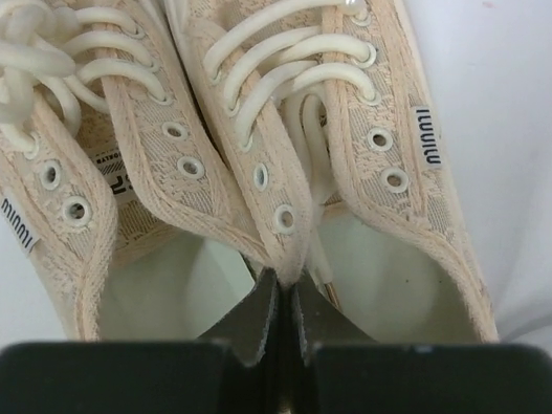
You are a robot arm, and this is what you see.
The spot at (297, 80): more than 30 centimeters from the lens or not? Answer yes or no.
No.

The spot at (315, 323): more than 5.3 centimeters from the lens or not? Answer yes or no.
Yes.

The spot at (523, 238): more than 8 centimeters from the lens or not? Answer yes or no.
Yes.

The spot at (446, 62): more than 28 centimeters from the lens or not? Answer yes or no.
No.

